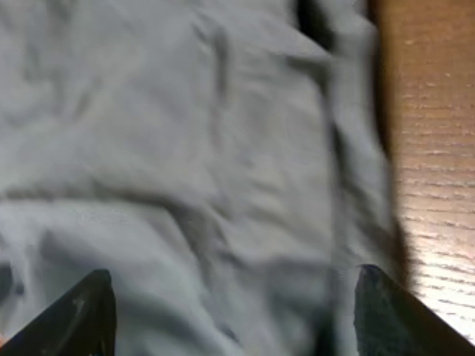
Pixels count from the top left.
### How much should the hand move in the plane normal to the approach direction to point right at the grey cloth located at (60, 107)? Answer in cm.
10.7 to the left; 4.0 down

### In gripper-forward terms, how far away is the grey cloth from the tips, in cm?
20.3

